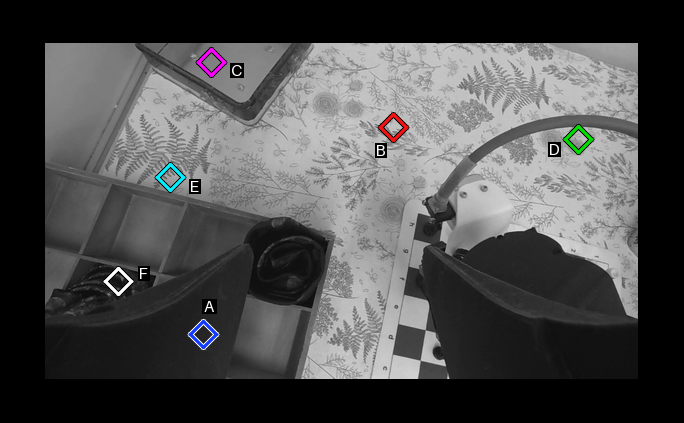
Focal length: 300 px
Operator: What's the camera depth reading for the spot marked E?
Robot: about 38.6 centimeters
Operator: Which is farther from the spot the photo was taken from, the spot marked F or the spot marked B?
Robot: the spot marked B
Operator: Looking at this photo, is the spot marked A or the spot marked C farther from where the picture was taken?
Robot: the spot marked C
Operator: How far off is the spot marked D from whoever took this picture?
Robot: about 47.7 centimeters
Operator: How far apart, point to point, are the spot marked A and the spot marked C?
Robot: about 43.9 centimeters
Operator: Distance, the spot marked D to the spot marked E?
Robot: about 61.3 centimeters
